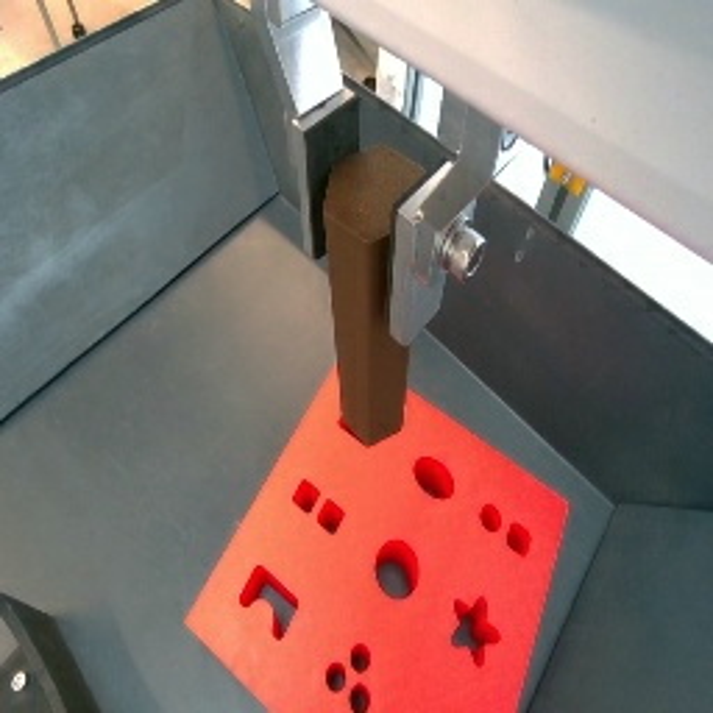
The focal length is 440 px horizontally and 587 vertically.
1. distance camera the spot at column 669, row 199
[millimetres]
60 mm
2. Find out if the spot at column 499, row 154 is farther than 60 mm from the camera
yes
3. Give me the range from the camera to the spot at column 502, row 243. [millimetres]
385 mm
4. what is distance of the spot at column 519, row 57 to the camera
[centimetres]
6.7 cm
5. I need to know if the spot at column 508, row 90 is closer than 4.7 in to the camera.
yes
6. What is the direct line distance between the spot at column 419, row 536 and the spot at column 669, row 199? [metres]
0.325 m
